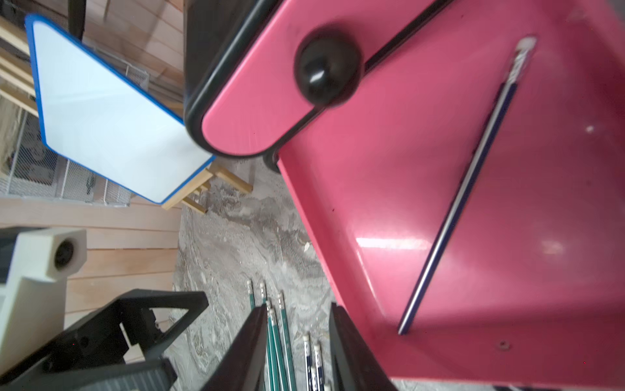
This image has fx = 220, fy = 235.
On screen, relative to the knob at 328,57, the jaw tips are lower.
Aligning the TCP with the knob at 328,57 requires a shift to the right.
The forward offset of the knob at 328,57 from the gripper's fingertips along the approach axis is 0.04 meters.
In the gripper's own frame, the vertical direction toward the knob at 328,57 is up.
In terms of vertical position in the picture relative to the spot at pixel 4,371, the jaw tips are further up.
